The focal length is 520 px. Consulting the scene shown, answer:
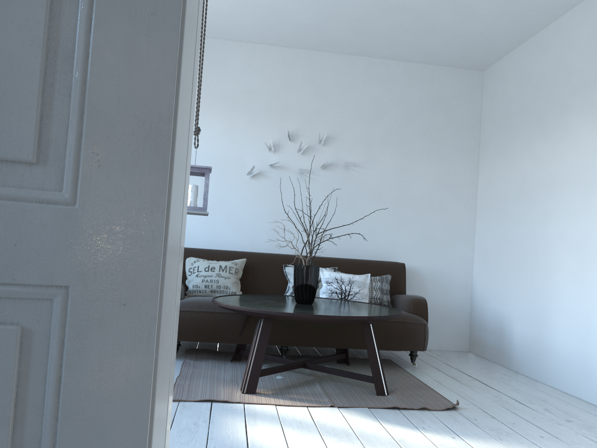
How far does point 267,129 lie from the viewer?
4897 mm

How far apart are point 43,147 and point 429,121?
4789 millimetres

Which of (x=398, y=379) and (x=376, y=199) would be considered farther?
(x=376, y=199)

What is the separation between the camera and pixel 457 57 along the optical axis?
4921 mm

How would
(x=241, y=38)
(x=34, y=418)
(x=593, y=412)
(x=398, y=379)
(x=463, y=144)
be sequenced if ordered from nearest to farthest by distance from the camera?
(x=34, y=418), (x=593, y=412), (x=398, y=379), (x=241, y=38), (x=463, y=144)

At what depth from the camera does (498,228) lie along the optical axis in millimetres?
4695

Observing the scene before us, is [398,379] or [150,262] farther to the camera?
[398,379]

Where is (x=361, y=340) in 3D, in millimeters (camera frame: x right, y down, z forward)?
(478, 819, 3943)

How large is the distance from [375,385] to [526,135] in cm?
255

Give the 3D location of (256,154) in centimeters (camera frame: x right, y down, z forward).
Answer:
(-39, -74, 487)

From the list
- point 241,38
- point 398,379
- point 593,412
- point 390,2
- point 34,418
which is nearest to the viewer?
point 34,418

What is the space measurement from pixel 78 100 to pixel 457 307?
15.8 feet

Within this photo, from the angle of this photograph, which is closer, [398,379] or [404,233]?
[398,379]

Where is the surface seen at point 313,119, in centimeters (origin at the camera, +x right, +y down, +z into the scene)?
(15, -109, 496)

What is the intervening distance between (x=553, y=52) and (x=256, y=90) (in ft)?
8.33

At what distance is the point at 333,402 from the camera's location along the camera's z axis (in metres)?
2.97

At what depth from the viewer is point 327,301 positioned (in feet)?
12.8

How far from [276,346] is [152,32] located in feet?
13.4

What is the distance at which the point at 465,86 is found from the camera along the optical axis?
5.18 m

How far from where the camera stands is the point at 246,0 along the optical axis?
4.09 metres

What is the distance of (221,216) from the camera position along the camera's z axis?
481 centimetres

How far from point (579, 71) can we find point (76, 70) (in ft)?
12.8

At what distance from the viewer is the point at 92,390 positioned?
734 mm
